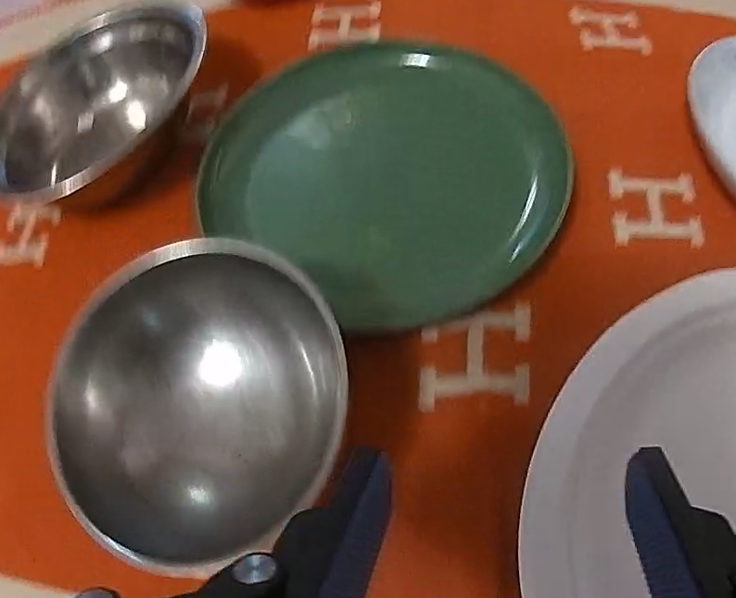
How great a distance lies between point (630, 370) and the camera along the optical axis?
19.7 centimetres

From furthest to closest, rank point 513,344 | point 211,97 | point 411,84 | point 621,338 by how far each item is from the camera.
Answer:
point 211,97 → point 411,84 → point 513,344 → point 621,338

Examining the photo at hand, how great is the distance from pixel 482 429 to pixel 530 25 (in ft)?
0.853

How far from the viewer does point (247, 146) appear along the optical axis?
0.279 m

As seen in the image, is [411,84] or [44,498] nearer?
[44,498]

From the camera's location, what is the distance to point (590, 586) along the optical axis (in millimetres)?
168

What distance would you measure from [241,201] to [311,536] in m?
0.202

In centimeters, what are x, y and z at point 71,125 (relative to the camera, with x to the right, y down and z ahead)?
(-19.6, -10.9, 32.0)

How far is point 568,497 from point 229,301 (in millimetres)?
139

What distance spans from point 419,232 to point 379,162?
0.149 ft

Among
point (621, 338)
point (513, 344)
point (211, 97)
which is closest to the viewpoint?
point (621, 338)

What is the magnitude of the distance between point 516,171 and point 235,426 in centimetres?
16.9

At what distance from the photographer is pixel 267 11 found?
0.362m

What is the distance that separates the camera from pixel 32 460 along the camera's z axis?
0.755 ft

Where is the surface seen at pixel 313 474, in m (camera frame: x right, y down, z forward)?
(-0.017, 0.051, 0.164)

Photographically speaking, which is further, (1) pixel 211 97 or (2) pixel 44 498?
(1) pixel 211 97

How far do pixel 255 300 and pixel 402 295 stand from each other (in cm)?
6.6

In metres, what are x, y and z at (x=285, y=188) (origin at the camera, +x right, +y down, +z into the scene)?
(-0.041, -0.052, 0.270)

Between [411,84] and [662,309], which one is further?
[411,84]

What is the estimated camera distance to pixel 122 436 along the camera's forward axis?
187 mm

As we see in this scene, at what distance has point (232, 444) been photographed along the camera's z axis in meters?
0.195

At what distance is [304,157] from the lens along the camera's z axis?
0.911 ft

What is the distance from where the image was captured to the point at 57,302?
0.268 metres
